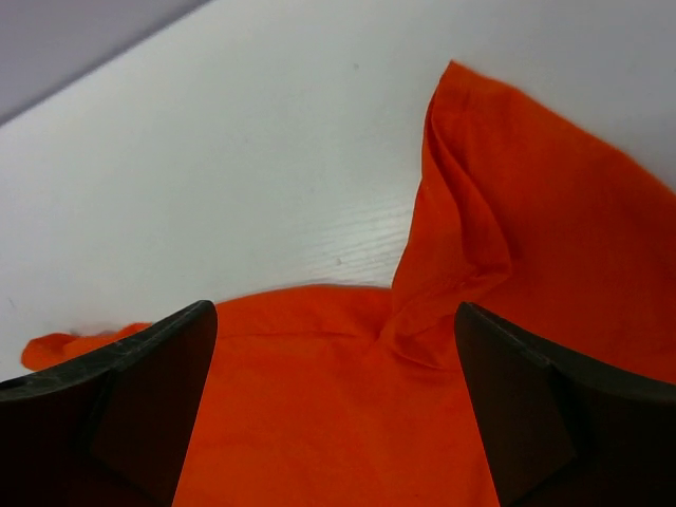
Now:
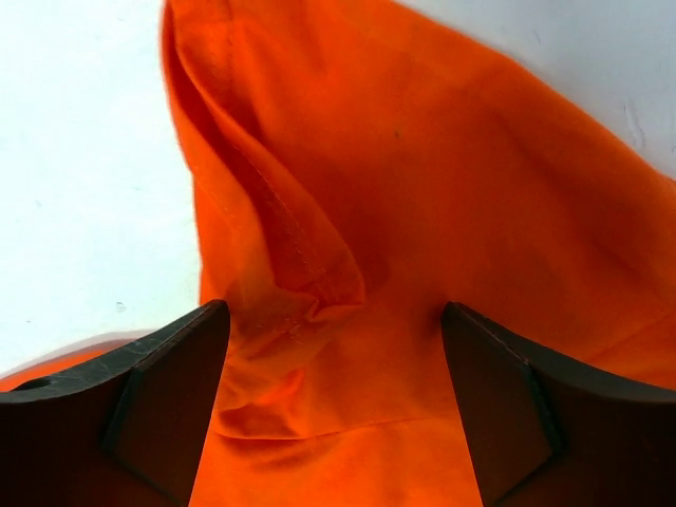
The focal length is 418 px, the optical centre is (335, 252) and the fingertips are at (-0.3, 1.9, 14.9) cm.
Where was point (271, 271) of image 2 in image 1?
[461, 249]
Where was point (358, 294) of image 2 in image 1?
[506, 269]
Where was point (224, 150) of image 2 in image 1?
[448, 177]
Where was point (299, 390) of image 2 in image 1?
[449, 331]
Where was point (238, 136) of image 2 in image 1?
[458, 171]
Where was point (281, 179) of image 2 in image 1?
[474, 197]
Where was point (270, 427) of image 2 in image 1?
[421, 354]
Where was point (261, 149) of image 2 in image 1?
[469, 181]
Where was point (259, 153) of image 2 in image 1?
[467, 183]
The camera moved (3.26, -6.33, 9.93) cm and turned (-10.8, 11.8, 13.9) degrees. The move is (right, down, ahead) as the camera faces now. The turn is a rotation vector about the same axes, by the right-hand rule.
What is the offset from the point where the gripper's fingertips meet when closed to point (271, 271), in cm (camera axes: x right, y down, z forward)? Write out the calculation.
In image 1: (461, 249)
Lens distortion: small
Corrected for the turn = (461, 249) rotated by (10.8, -11.8, -13.9) degrees = (360, 152)
Parallax in y = 152 - 271 = -119 px
Pixels from centre = 152 - 252 = -100 px
Depth = (focal length · move down - pixels from centre · move ahead) / parallax = (418 · (-6.33) - (-100) · 9.93) / (-119) = (-2645.94 - (-993)) / (-119) = -1652.94 / (-119) = 13.9 cm
Right of the camera = (x - centre x) · depth / focal length = (271 - 335) · 13.9 / 418 = -2.1 cm
Down from the camera = (y - centre y) · depth / focal length = (271 - 252) · 13.9 / 418 = 0.6 cm
Offset = (right, down, depth) - fingertips = (-2.1, 0.6, 13.9) - (-0.3, 1.9, 14.9) = (-1.8, -1.3, -1.0) cm
Between the fingers? maybe
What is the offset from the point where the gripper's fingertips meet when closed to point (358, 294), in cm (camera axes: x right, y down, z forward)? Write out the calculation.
In image 1: (506, 269)
Lens distortion: small
Corrected for the turn = (506, 269) rotated by (10.8, -11.8, -13.9) degrees = (405, 162)
Parallax in y = 162 - 294 = -132 px
Pixels from centre = 162 - 252 = -90 px
Depth = (focal length · move down - pixels from centre · move ahead) / parallax = (418 · (-6.33) - (-90) · 9.93) / (-132) = (-2645.94 - (-893.7)) / (-132) = -1752.24 / (-132) = 13.3 cm
Right of the camera = (x - centre x) · depth / focal length = (358 - 335) · 13.3 / 418 = 0.7 cm
Down from the camera = (y - centre y) · depth / focal length = (294 - 252) · 13.3 / 418 = 1.3 cm
Offset = (right, down, depth) - fingertips = (0.7, 1.3, 13.3) - (-0.3, 1.9, 14.9) = (1.0, -0.6, -1.6) cm
Between the fingers? maybe
